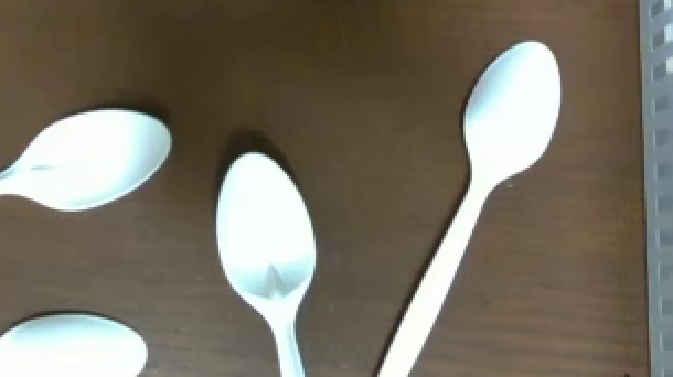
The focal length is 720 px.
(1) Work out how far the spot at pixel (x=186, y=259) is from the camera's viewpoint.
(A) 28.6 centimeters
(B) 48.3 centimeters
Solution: (A) 28.6 centimeters
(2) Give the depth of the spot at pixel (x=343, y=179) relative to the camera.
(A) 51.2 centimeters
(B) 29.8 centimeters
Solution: (B) 29.8 centimeters
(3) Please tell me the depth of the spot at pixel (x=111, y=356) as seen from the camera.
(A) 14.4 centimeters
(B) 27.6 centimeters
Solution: (B) 27.6 centimeters
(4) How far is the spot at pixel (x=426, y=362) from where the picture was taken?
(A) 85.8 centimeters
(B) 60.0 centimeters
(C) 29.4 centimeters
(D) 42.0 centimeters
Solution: (C) 29.4 centimeters
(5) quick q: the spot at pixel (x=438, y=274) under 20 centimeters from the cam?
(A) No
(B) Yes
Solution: (A) No
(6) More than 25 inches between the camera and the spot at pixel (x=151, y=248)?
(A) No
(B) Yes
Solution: (A) No
